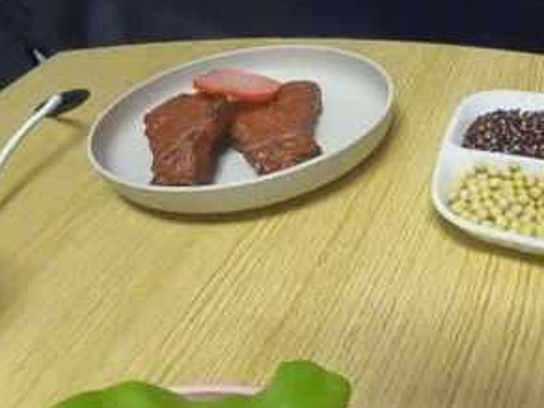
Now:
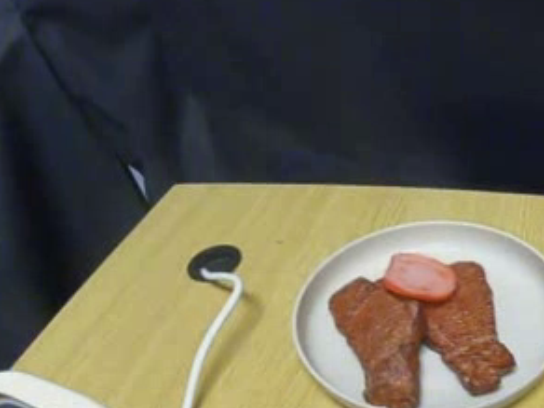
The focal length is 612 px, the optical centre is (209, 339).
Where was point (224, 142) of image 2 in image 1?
[134, 31]
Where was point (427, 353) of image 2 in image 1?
[230, 151]
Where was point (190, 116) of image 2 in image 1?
[101, 7]
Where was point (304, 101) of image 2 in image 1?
out of view
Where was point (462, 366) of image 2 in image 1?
[259, 155]
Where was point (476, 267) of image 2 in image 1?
[311, 84]
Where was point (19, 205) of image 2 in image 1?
out of view
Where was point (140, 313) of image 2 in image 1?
out of view
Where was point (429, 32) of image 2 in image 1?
out of view
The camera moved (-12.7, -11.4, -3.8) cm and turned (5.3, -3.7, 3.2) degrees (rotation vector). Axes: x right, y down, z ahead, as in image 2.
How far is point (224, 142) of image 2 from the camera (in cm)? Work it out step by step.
In image 1: (134, 31)
Lens distortion: too large to triangulate
Depth ≈ 95.3 cm
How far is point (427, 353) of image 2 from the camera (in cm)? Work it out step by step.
In image 1: (230, 151)
Lens distortion: too large to triangulate
Depth ≈ 43.0 cm
